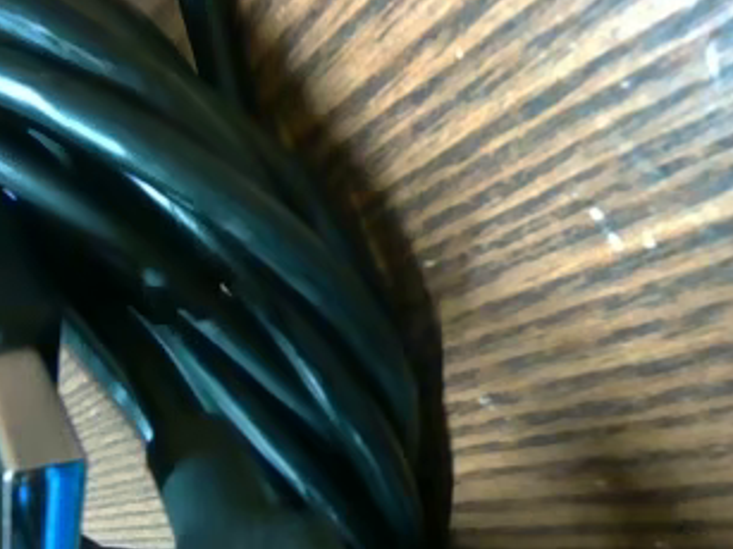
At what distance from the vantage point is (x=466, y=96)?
61mm

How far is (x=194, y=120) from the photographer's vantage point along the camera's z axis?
7.1 cm

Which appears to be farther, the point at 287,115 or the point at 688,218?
the point at 287,115

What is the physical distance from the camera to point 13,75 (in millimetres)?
70

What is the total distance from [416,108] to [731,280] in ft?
0.09

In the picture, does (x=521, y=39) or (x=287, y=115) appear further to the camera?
(x=287, y=115)

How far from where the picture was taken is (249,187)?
69 millimetres

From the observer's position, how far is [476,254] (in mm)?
67

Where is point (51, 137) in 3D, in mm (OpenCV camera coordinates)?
(-30, -13, 75)

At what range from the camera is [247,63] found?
77 millimetres

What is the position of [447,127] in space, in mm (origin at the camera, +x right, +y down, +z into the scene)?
(7, -12, 63)

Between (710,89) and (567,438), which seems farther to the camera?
(567,438)

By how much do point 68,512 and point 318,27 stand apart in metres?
0.05

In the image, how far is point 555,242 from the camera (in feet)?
0.20

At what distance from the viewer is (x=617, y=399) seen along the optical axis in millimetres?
62

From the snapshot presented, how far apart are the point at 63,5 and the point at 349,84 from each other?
0.087 feet

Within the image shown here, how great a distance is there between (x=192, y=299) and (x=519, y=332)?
0.105ft

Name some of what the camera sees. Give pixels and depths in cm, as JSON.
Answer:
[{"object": "blue-tongued plug", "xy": [34, 459], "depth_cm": 7.1}]
